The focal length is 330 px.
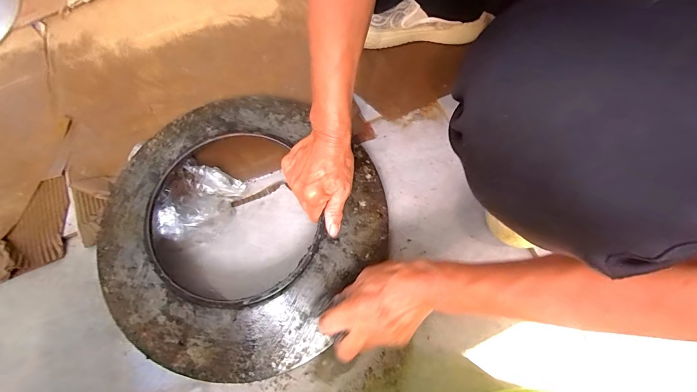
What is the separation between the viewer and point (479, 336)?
41.3 centimetres

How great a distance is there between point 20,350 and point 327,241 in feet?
1.344

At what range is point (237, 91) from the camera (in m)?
0.512

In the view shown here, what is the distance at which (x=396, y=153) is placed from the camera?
49.5 centimetres

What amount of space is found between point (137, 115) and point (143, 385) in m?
0.377

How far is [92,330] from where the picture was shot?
410 mm

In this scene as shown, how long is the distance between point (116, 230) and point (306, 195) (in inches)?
10.09

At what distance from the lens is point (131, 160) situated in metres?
0.457

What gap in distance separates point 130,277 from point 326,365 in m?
0.260

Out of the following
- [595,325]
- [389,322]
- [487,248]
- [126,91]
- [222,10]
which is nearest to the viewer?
[595,325]

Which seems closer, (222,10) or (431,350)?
(431,350)

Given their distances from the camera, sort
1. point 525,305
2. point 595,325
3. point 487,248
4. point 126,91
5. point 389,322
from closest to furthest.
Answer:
point 595,325
point 525,305
point 389,322
point 487,248
point 126,91

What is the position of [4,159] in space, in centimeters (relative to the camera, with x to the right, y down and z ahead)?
(-49.5, -5.2, 46.2)

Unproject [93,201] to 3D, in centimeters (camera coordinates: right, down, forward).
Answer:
(-35.9, 0.7, 45.6)

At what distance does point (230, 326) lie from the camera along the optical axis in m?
0.374

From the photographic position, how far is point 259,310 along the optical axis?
1.233 ft

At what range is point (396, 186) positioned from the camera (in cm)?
47.8

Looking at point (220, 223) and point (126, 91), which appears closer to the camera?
point (220, 223)

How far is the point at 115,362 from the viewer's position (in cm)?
39.9

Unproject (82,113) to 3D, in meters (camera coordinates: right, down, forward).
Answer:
(-0.415, -0.129, 0.505)

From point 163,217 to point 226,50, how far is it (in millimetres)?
307

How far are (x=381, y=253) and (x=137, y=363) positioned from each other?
325mm
